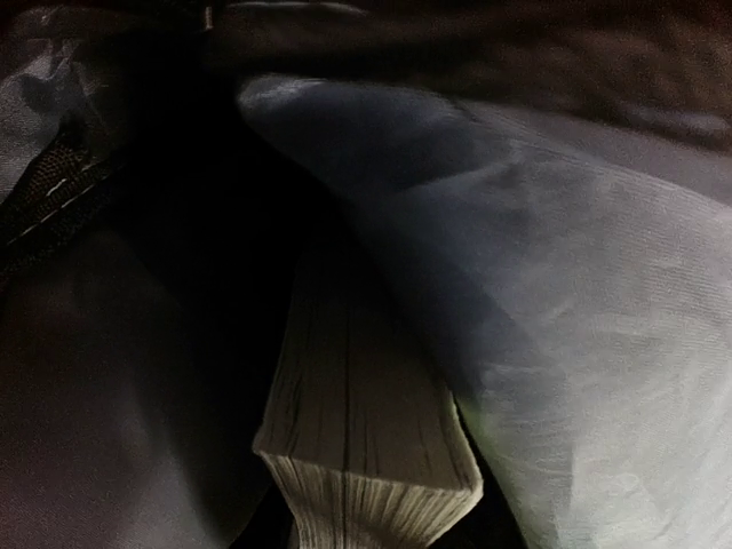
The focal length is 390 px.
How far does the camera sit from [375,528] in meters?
0.06
